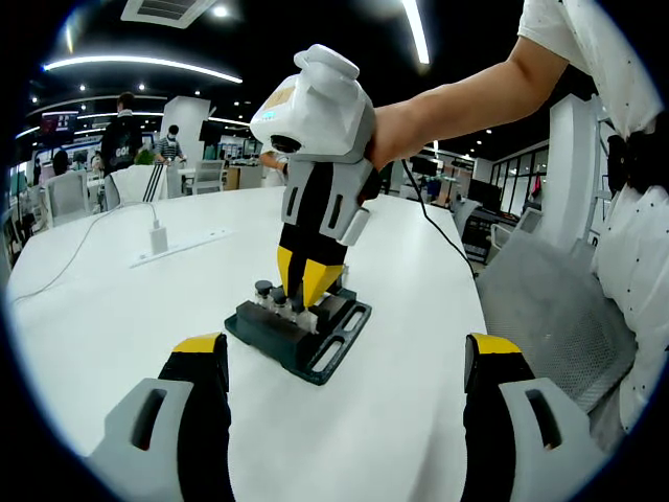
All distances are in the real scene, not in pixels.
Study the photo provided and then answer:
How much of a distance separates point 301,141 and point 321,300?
20.5 cm

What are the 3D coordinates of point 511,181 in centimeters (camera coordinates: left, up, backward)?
(-446.0, 165.3, -439.7)

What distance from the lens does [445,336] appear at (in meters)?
0.265

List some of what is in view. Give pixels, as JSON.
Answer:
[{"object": "glass vials", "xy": [274, 298]}]

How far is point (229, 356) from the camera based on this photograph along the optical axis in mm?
185

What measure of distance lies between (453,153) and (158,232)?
715.0cm

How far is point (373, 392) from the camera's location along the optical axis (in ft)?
0.576

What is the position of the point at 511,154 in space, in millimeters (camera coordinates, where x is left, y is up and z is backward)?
(-4780, 2540, -4499)

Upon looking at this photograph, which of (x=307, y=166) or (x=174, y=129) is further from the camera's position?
(x=174, y=129)

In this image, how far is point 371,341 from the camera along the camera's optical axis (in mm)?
247

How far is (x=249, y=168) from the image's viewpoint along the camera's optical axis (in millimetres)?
4570

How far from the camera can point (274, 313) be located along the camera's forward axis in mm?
205

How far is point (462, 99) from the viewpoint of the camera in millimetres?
147

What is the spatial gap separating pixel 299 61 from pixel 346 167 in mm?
88

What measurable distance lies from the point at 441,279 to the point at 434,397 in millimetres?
312

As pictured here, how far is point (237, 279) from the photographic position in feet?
1.066

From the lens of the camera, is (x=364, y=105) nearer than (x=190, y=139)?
Yes

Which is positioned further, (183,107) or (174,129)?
(183,107)
